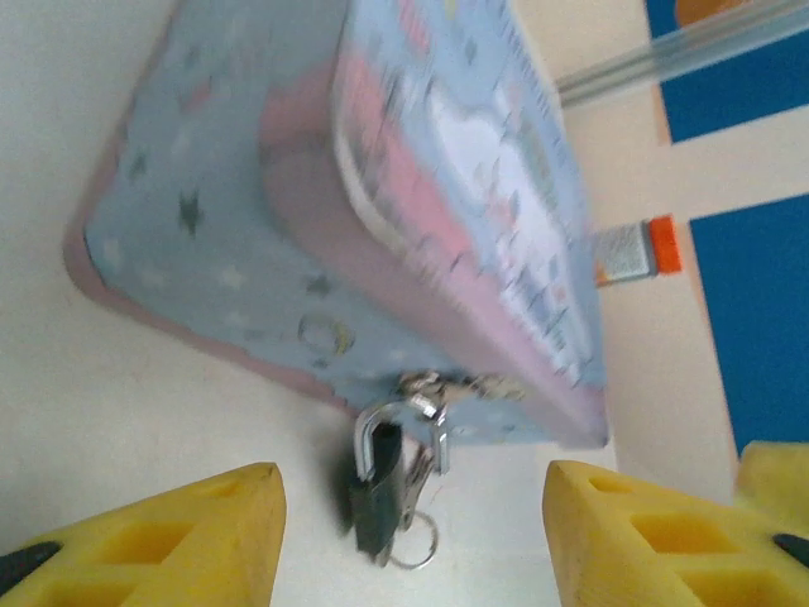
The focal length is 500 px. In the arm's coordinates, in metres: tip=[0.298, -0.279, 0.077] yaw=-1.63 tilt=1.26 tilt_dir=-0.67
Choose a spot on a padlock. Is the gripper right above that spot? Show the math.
Padlock: at (377, 492)
Spot straight below the gripper: (202, 493)
Error right in the image ≈ 0.047 m
Error up in the image ≈ 0.002 m
Image right, in the arm's axes = (cos(yaw), sin(yaw)) = (cos(-1.63), sin(-1.63)) = (-0.059, -0.998)
Image up, in the arm's axes = (-sin(yaw), cos(yaw)) = (0.998, -0.059)
Move = error right × image right + error up × image up = 0.047 × (-0.059, -0.998) + 0.002 × (0.998, -0.059) = (-0.001, -0.047) m
Goal = tip + move = (0.298, -0.279) + (-0.001, -0.047) = (0.297, -0.326) m
Distance to move = √((-0.001)² + (-0.047)²) = 0.047 m
Lined up (within 0.02 m)? 0.047 ≥ 0.02, so no
